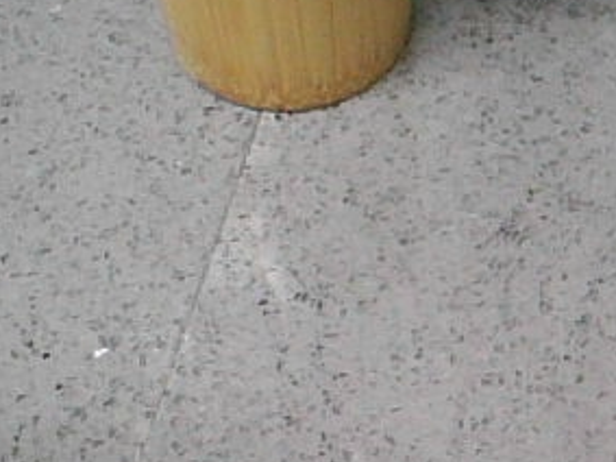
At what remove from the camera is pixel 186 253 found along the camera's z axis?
12.47 inches

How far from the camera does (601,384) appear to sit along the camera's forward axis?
11.08 inches

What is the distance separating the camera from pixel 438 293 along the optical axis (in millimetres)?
302

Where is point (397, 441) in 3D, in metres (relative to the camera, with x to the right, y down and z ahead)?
(0.023, 0.055, 0.278)

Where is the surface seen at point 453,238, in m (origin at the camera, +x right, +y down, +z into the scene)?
(0.043, 0.002, 0.312)

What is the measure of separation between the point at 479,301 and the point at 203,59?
115 millimetres

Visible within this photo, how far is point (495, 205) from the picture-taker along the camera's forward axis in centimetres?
31.7

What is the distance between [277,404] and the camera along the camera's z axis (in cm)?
28.8

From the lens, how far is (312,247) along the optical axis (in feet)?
1.03

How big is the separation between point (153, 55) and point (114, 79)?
0.01 metres

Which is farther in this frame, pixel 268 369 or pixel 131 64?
pixel 131 64

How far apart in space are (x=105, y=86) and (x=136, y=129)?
0.02 metres

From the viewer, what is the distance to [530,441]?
274 mm

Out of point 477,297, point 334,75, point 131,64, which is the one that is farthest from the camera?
point 131,64

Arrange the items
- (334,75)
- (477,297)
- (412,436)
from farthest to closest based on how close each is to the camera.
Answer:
(334,75) > (477,297) > (412,436)

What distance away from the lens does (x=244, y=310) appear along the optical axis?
30.5 centimetres

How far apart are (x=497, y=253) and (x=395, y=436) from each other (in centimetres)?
6.4

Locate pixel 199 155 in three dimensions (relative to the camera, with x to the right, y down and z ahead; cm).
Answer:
(-3.3, -2.3, 33.7)

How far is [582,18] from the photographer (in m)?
0.36

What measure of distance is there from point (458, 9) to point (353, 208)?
0.09 metres

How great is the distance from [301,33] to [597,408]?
136 mm

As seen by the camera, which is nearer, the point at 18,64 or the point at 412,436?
the point at 412,436

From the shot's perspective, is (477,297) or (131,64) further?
(131,64)
